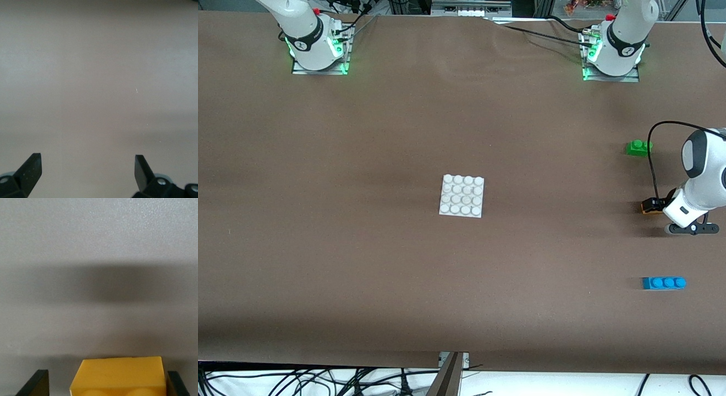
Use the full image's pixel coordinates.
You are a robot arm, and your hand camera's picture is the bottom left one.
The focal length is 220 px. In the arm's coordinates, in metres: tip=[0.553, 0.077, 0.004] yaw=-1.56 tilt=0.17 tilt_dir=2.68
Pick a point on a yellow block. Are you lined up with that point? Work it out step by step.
Yellow block: at (118, 389)
Going straight down, the gripper lands at: (108, 377)
Offset right in the image ≈ 0.010 m
Offset up in the image ≈ 0.007 m, ignoring height (the point only appears below the landing spot because of the viewpoint)
Image right, in the arm's axes = (cos(yaw), sin(yaw)) = (cos(-1.56), sin(-1.56)) = (0.011, -1.000)
Image up, in the arm's axes = (-sin(yaw), cos(yaw)) = (1.000, 0.011)
Move = offset right · image right + offset up · image up = 0.010 · (0.011, -1.000) + 0.007 · (1.000, 0.011) = (0.007, -0.010) m
Goal = tip + move = (0.553, 0.077) + (0.007, -0.010) = (0.560, 0.067) m
Distance to move = √(0.007² + (-0.010)²) = 0.012 m
Lined up (within 0.02 m)? 0.012 < 0.02, so yes
